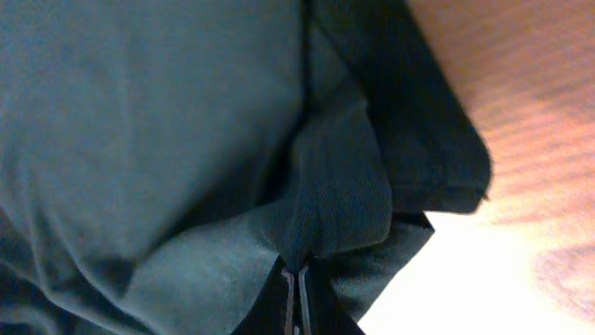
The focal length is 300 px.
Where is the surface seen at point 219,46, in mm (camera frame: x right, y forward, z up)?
(-38, 153, 60)

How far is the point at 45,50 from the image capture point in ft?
0.629

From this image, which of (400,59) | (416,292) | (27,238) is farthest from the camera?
(27,238)

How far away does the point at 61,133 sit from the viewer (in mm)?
213

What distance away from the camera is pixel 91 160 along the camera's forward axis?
0.694ft

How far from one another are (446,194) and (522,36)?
68 mm

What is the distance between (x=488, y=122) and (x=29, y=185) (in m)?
0.318

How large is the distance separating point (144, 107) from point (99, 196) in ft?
0.285

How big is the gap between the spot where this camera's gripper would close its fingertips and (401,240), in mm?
70

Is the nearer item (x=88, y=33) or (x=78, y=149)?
(x=88, y=33)

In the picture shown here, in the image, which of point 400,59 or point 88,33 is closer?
point 400,59

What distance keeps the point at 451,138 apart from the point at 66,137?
0.803 feet

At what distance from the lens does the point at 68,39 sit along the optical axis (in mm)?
183

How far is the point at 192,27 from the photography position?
153 millimetres

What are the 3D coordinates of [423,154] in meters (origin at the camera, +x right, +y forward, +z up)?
(0.057, 0.133, 0.005)

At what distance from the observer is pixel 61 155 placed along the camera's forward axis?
8.65 inches

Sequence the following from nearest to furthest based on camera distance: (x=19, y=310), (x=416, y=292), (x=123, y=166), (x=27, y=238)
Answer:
1. (x=416, y=292)
2. (x=123, y=166)
3. (x=27, y=238)
4. (x=19, y=310)

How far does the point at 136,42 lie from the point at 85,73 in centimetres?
5.0

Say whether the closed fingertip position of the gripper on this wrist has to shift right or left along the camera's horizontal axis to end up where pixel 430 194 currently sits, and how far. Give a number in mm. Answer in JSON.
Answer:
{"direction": "right", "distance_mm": 62}

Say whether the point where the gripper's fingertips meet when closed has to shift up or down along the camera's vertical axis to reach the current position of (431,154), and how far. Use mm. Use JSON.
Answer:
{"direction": "up", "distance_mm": 40}

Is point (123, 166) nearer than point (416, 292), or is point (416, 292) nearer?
point (416, 292)

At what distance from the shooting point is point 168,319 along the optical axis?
0.719 feet

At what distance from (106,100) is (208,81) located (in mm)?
78

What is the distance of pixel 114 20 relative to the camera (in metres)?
0.167

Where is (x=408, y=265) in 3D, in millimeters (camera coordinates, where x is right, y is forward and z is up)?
(60, 158, -52)

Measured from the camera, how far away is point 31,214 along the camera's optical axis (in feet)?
0.818

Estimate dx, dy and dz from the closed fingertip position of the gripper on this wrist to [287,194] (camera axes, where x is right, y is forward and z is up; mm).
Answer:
(-4, 70, 19)
